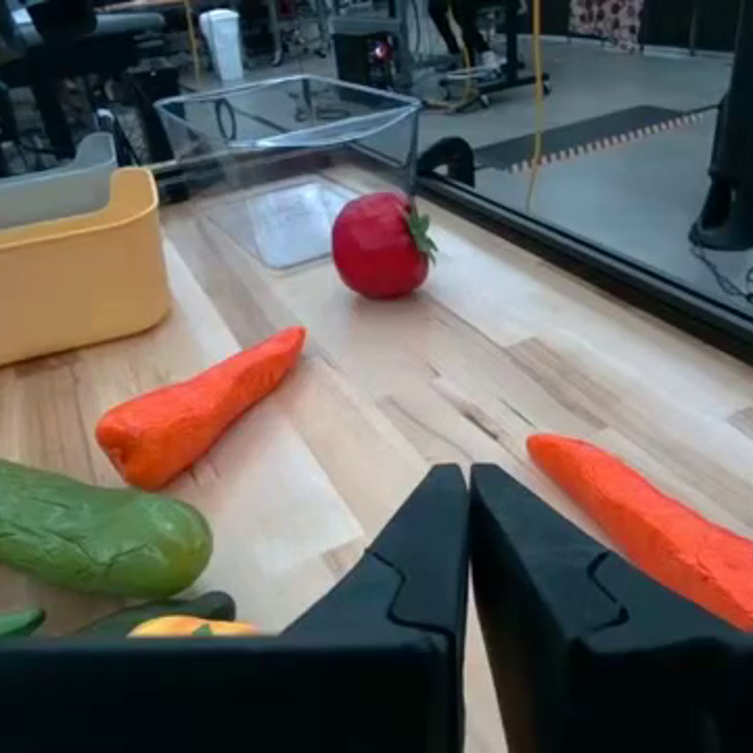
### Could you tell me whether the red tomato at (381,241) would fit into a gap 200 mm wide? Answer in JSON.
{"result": true}

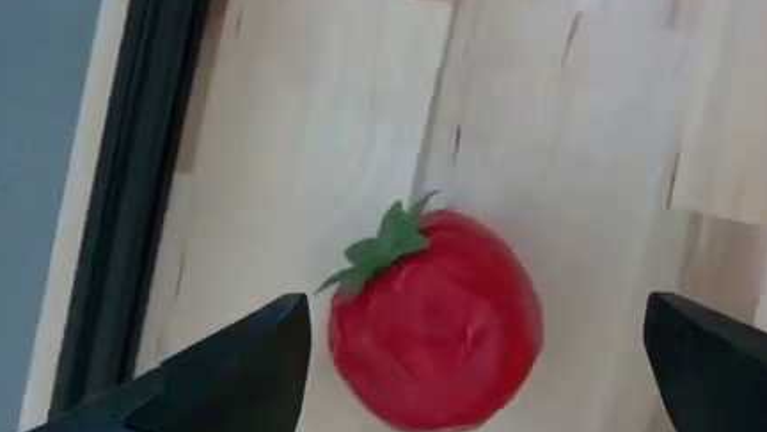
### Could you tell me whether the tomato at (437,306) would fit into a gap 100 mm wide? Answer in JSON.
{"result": true}

